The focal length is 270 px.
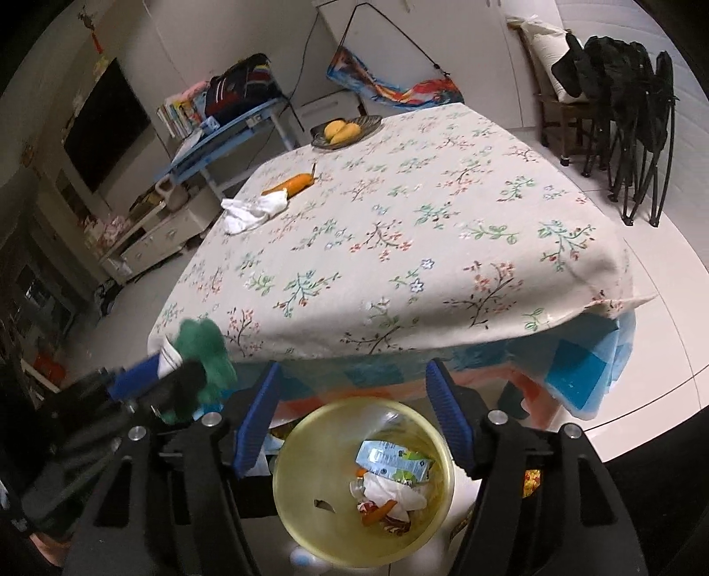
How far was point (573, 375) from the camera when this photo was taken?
0.19 metres

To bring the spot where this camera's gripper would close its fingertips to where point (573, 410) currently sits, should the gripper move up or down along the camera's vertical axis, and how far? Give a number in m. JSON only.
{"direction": "down", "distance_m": 0.072}

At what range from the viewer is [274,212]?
1.087 ft

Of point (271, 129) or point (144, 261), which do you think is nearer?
point (271, 129)

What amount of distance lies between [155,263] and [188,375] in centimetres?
228.3

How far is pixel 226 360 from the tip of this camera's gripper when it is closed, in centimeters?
7.4

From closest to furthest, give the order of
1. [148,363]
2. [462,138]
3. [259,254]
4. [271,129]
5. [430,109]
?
[148,363] → [259,254] → [462,138] → [430,109] → [271,129]

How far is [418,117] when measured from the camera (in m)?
0.43

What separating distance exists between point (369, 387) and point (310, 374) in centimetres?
7.0

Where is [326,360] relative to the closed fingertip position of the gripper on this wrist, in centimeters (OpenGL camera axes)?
(-2.7, -2.2, -12.2)

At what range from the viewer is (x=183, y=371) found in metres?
0.12

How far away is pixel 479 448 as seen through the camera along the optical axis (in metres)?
0.06

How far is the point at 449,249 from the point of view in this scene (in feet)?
0.59

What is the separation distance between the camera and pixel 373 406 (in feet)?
1.05

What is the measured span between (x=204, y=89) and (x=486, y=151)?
5.540 ft

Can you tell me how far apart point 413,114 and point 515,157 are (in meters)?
0.31

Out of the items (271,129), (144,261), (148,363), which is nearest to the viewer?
(148,363)

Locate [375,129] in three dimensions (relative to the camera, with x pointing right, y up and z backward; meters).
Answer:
(0.042, 0.325, -0.455)

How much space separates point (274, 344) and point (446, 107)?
0.53m

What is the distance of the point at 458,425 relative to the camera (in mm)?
76

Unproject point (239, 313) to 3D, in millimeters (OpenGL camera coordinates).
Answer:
(-100, -14, -222)

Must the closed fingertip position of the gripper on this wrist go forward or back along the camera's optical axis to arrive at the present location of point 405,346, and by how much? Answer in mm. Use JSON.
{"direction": "forward", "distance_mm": 69}

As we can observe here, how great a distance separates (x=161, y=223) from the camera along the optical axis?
1479mm

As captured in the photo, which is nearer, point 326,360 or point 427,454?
point 326,360

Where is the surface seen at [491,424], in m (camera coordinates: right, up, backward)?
(0.042, -0.038, -0.069)

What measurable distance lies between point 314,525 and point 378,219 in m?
0.37

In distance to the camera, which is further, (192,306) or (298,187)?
(298,187)
